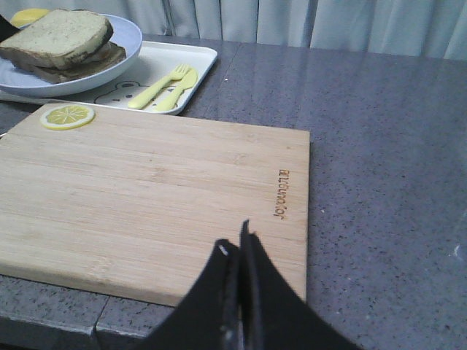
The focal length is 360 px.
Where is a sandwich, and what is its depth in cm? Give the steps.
Location: (66, 47)
Endpoints: (22, 68), (110, 24)
Size in pixels = sqrt((110 - 22)^2 + (68 - 24)^2) = 98 px
True size: about 13.7 cm
Depth = focal length * true size / size in pixels = 360 * 13.7 / 98 = 50.3 cm
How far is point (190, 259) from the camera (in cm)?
26.4
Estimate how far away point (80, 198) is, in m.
0.314
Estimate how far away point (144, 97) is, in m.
0.493
